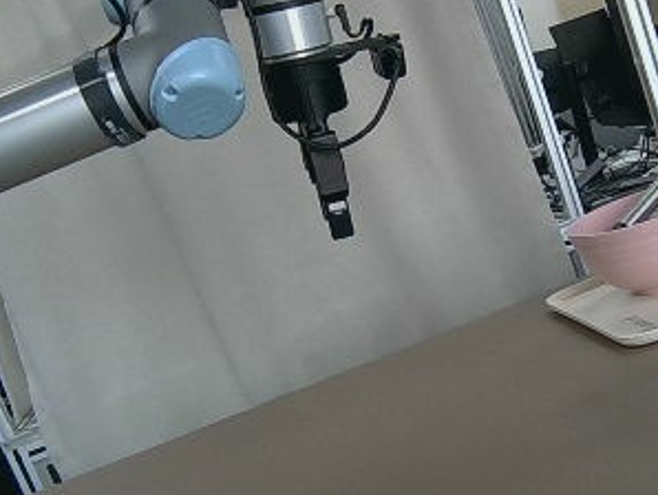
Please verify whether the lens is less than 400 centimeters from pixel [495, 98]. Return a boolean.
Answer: true
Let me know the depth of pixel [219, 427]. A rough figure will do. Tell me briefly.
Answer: About 134 centimeters.
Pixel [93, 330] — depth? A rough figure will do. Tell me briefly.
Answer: 198 centimeters or so.
